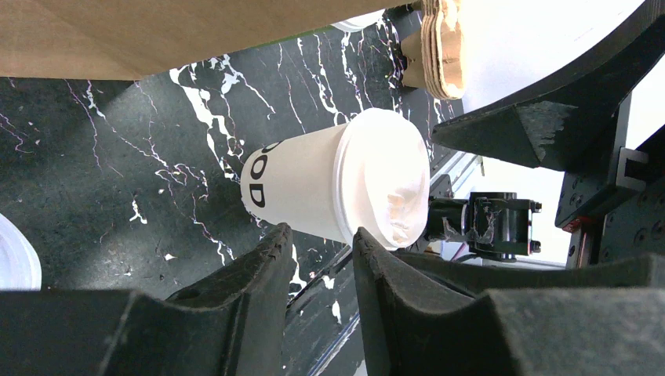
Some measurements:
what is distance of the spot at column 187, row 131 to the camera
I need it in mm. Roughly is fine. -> 228mm
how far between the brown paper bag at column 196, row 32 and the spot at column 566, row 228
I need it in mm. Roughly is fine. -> 201mm
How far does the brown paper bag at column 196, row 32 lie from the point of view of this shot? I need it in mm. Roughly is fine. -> 133mm
